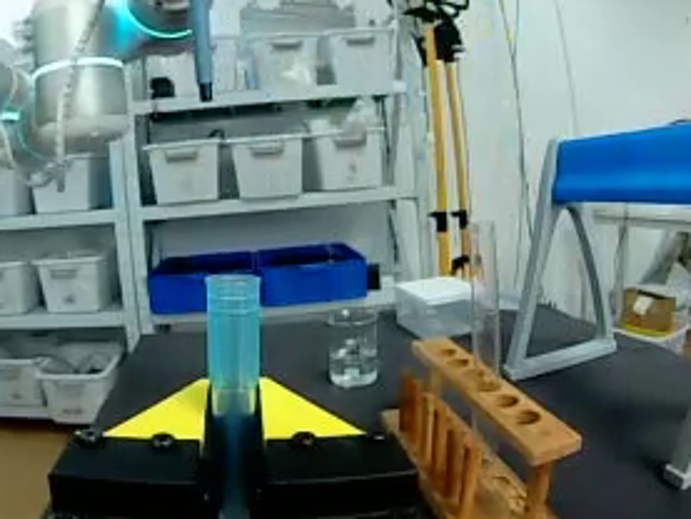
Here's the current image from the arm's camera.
Give me the range from the camera to pixel (x=278, y=175). Give it in feet. Roughly is fine. -> about 6 feet
Find the depth of pixel (x=669, y=33). Give it in feet. Roughly is fine. -> about 10 feet
the depth at pixel (x=163, y=260) in feet? Roughly is fine. -> about 8 feet
